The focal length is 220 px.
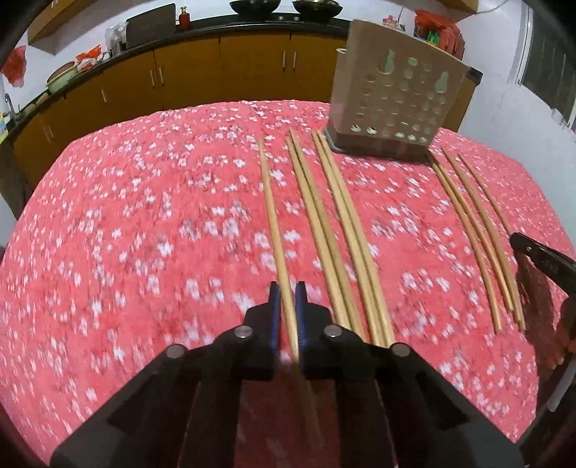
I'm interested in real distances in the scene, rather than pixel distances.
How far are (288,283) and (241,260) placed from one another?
35mm

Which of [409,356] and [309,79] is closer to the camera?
[409,356]

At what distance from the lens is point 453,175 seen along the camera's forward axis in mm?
229

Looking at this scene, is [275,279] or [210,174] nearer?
[275,279]

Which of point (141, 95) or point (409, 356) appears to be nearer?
point (409, 356)

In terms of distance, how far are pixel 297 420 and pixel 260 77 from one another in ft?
4.566

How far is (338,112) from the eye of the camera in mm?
196

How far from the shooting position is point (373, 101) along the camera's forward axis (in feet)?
0.562

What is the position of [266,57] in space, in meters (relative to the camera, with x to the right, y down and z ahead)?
(-0.111, -0.985, 0.937)

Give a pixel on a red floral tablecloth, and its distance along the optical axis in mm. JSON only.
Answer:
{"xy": [144, 234], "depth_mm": 149}

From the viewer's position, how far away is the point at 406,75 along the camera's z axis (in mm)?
142

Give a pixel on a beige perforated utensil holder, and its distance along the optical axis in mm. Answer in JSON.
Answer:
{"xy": [392, 100], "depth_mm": 169}

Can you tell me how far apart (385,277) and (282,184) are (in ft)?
0.369

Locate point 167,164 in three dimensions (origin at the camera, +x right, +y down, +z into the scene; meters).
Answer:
(-0.125, -0.074, 0.200)

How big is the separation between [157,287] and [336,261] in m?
0.122

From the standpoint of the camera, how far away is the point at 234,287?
132 mm

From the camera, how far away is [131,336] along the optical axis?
10.4cm

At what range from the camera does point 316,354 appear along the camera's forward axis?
72mm

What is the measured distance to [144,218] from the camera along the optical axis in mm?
158
